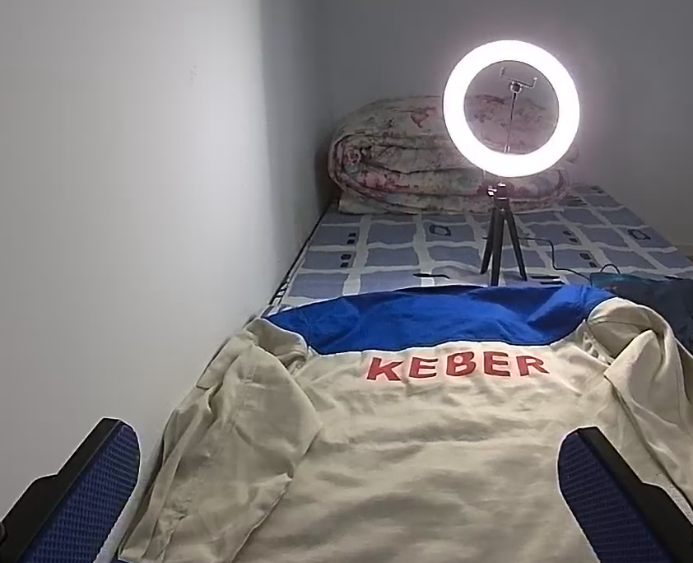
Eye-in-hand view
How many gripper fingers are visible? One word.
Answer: Two
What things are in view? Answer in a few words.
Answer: Garment, ring light on tripod, rolled bedding, bed, gripper fingers
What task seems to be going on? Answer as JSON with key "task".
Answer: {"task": "handling or folding a garment laid on a bed"}
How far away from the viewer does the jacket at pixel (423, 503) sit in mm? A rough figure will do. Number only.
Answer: 481
